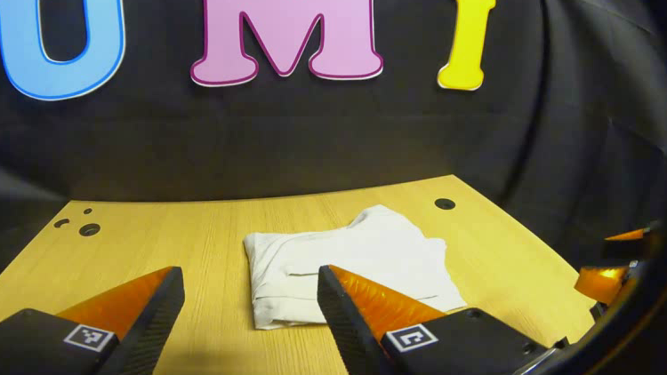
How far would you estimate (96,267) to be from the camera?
0.382m

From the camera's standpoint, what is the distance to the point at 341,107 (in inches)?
21.16

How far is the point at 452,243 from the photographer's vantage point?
561mm

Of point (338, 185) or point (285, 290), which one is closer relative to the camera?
point (285, 290)

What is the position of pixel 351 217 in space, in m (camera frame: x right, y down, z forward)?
(0.043, 0.077, 0.647)

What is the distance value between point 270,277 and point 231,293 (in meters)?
0.094

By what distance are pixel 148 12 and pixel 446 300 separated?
0.718 metres

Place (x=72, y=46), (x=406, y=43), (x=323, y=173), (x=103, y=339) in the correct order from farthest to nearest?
(x=323, y=173)
(x=406, y=43)
(x=72, y=46)
(x=103, y=339)

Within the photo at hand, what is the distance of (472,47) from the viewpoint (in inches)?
20.42

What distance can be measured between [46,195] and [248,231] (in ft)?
1.913

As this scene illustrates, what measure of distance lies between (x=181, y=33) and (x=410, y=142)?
553mm

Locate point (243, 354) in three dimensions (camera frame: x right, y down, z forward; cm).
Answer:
(-9.8, 26.7, 31.7)

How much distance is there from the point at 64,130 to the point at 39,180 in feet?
0.785

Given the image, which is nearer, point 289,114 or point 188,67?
point 188,67

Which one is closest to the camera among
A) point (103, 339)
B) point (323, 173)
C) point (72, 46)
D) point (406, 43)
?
point (103, 339)

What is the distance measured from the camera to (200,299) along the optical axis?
0.392m

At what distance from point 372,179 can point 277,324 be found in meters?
0.462

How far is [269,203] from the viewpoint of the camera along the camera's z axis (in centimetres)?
67.7

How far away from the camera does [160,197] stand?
587 mm

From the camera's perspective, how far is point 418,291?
0.412 m

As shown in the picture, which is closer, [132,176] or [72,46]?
[72,46]

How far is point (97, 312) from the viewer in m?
0.078

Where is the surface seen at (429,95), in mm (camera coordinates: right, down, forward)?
(224, -214, 577)
